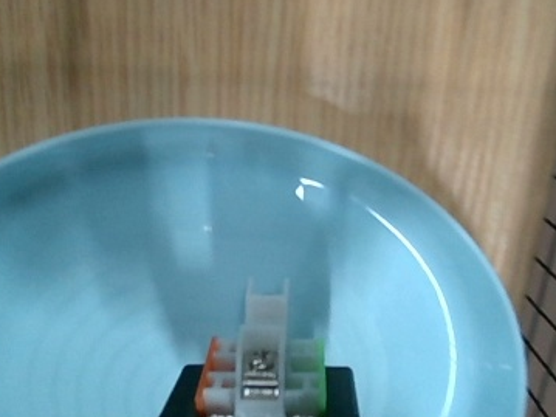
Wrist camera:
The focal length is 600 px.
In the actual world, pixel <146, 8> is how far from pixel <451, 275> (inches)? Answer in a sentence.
The distance from pixel <146, 8> to pixel <451, 275> is 4.1 in.
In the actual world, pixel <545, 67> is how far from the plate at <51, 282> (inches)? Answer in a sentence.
The distance from pixel <545, 67> to the plate at <51, 282> is 5.7 in.
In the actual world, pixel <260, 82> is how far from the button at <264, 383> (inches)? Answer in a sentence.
The distance from pixel <260, 82> to the button at <264, 383> is 2.9 in.
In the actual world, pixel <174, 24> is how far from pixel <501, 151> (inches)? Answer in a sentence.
The distance from pixel <174, 24> to pixel <501, 151> is 3.7 in.
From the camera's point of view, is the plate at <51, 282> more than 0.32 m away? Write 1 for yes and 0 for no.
0
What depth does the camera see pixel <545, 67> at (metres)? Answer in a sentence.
The camera is separated from pixel <545, 67> by 0.155 m.
